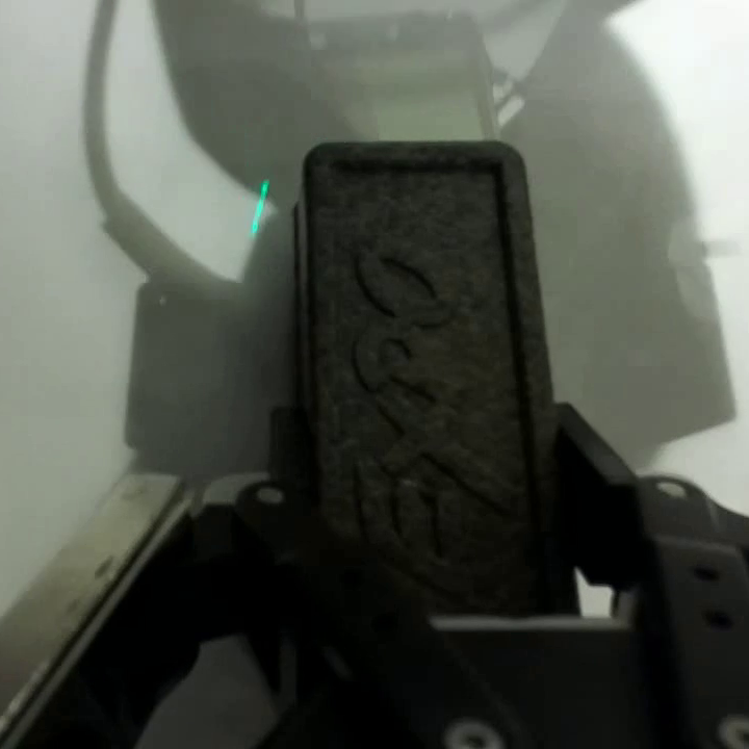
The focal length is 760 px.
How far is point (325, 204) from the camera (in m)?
0.163
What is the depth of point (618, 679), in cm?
8.7
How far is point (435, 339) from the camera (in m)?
0.153
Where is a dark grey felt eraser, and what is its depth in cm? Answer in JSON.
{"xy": [425, 391], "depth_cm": 14.8}
